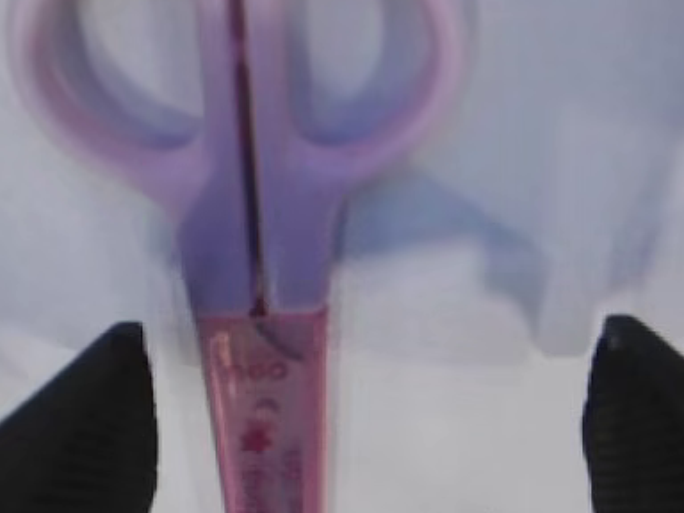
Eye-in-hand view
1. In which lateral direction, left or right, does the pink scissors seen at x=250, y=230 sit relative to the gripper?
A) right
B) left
B)
